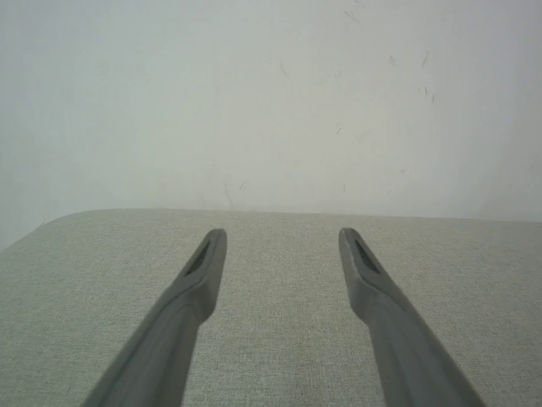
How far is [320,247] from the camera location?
36.0 centimetres

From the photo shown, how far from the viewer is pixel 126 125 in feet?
1.861

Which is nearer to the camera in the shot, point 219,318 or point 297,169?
point 219,318

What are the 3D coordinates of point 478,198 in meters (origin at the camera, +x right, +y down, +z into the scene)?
(0.489, -0.011, 0.614)

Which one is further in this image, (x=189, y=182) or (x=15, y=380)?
(x=189, y=182)

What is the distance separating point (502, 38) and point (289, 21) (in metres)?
0.387

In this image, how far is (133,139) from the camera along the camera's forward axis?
0.583m

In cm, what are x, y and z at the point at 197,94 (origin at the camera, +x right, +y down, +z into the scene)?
(-13.9, -20.5, 52.9)

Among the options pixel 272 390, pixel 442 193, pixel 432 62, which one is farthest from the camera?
pixel 442 193

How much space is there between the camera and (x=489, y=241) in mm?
359

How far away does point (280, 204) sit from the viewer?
644 millimetres

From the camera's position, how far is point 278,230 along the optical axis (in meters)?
0.405

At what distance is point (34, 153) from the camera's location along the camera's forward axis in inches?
24.01

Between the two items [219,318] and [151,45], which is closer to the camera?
[219,318]

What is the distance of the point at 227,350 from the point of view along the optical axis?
0.760 feet

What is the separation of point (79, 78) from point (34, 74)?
0.283 ft

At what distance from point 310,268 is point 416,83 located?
0.417 m

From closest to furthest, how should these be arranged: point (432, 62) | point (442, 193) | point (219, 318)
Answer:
point (219, 318) → point (432, 62) → point (442, 193)

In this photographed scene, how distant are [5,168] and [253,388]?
29.48 inches

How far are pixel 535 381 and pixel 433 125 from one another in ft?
1.539

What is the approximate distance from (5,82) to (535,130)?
3.510ft

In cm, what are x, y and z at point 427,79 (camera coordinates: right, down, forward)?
(29.4, -23.4, 49.1)

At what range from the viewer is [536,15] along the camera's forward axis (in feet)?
1.391
